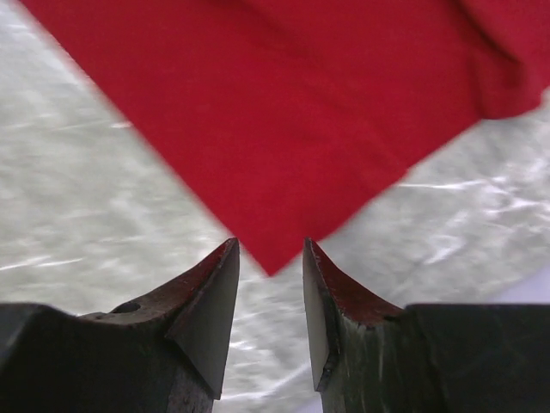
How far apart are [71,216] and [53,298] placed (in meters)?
0.069

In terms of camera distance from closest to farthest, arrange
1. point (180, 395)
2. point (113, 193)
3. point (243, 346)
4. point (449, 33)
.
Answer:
point (180, 395)
point (449, 33)
point (113, 193)
point (243, 346)

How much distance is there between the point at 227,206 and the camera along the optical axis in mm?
223

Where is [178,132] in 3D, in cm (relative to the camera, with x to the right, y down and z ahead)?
(-6.3, -4.4, 20.5)

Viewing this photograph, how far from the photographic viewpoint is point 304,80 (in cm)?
20.0

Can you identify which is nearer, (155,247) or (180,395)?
(180,395)

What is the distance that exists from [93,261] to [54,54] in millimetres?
132

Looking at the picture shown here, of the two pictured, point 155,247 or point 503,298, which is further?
point 503,298

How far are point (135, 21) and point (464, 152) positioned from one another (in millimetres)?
216

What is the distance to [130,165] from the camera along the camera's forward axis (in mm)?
213

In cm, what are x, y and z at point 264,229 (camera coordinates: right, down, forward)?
(-1.2, 1.7, 22.9)

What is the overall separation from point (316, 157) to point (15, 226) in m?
0.204

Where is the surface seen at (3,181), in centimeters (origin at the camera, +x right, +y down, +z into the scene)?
(-17.6, -1.5, 21.1)

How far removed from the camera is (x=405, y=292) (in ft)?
0.847

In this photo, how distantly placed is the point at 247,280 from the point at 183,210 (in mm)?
68

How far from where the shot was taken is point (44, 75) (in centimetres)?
19.3

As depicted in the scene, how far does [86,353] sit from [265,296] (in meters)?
0.215

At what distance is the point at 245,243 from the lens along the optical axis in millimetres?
234

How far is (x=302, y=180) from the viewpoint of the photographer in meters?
0.218

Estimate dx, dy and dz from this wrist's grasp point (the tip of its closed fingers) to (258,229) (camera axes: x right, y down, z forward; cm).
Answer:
(-1.1, -0.2, 8.0)

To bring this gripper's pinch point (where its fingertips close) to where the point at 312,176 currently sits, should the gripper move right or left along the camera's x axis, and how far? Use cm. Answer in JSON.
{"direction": "right", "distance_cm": 2.5}

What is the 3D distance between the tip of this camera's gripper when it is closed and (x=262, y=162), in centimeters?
7.9

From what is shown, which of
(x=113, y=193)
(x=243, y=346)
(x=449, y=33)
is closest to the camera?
(x=449, y=33)

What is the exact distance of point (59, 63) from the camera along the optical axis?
0.191 metres

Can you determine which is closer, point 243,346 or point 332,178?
point 332,178

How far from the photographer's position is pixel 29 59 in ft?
0.622

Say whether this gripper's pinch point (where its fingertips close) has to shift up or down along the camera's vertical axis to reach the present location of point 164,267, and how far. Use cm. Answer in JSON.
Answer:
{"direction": "down", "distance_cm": 2.6}
